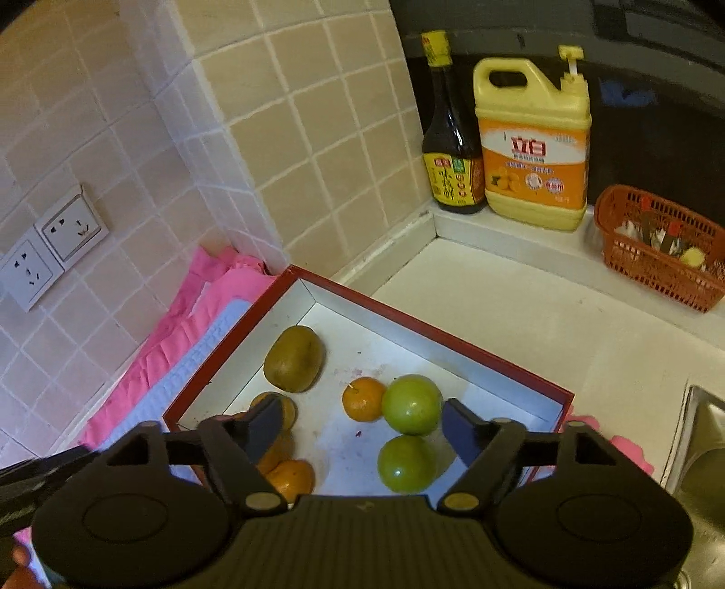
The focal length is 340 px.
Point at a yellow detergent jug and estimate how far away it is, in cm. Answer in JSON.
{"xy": [535, 150], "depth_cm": 32.7}
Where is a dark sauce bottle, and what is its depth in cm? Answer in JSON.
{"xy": [450, 135], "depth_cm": 39.2}
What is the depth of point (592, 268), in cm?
35.2
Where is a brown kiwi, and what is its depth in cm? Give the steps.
Position in the image: (295, 359)
Opposite edges: (271, 345), (321, 373)
Size in the image = sqrt((321 - 271)**2 + (373 - 345)**2) = 57 px
True size ~ 5.6 cm
Distance = focal length * true size / size in the image = 340 * 5.6 / 57 = 33.4 cm
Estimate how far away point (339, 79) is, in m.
0.308
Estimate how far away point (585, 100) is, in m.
0.253
